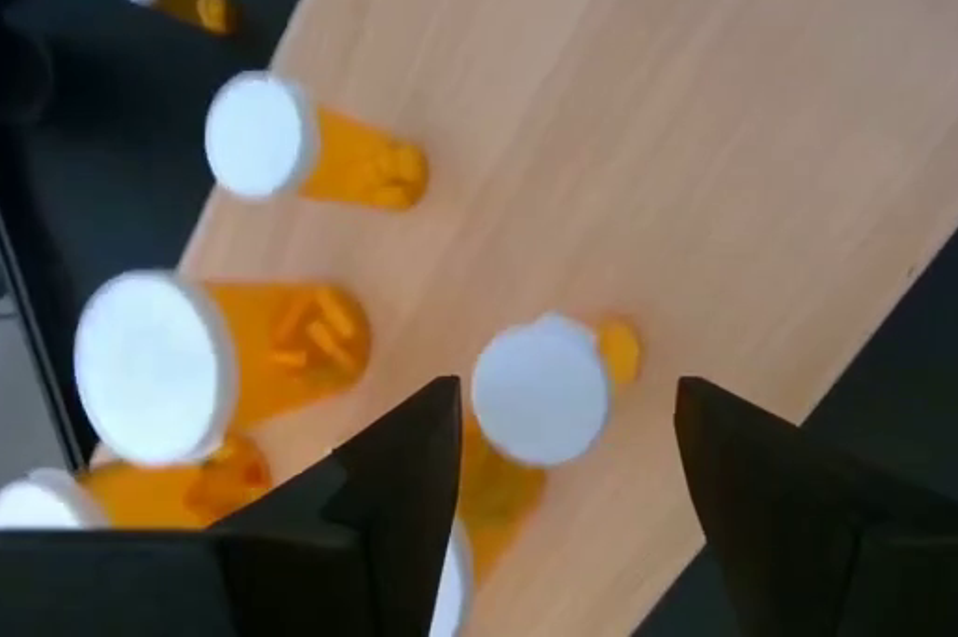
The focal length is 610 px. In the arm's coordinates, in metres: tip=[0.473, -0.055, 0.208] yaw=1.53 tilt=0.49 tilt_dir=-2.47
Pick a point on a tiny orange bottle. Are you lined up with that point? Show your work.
Tiny orange bottle: pixel (539, 393)
Where the gripper would land: (571, 413)
Offset right in the image ~ -0.005 m
Offset up in the image ~ 0.004 m
Image right, in the arm's axes = (cos(yaw), sin(yaw)) = (cos(1.53), sin(1.53)) = (0.041, 0.999)
Image up, in the arm's axes = (-sin(yaw), cos(yaw)) = (-0.999, 0.041)
Move = offset right * image right + offset up * image up = -0.005 * (0.041, 0.999) + 0.004 * (-0.999, 0.041) = (-0.004, -0.005) m
Target = tip + move = (0.473, -0.055) + (-0.004, -0.005) = (0.469, -0.060) m
Distance to move = sqrt((-0.004)**2 + (-0.005)**2) = 0.006 m
Lined up (within 0.02 m)? 0.006 < 0.02, so yes
